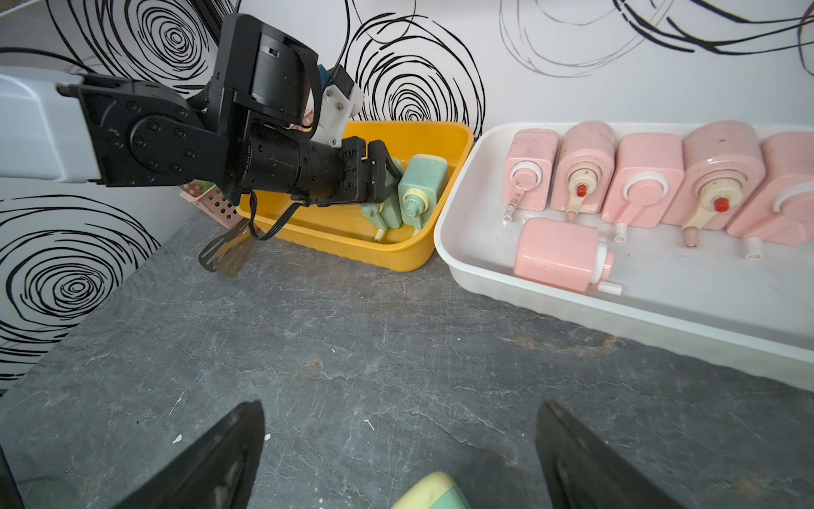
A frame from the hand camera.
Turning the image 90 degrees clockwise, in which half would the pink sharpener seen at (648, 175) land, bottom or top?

Bottom.

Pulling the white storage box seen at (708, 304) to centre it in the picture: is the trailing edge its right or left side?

Right.

